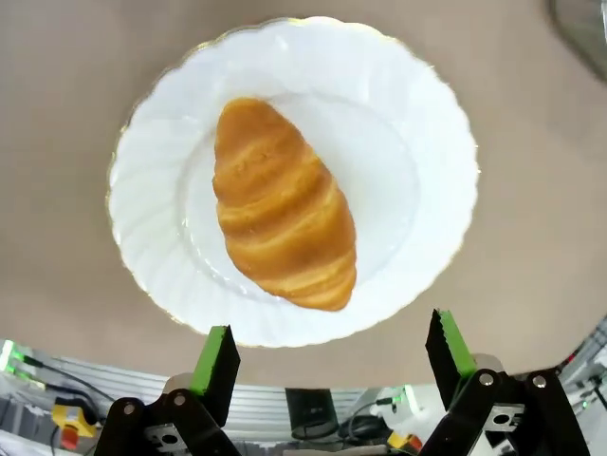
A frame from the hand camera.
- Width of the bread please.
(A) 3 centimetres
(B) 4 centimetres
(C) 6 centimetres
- (C) 6 centimetres
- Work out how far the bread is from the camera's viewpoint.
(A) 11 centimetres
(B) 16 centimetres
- (B) 16 centimetres
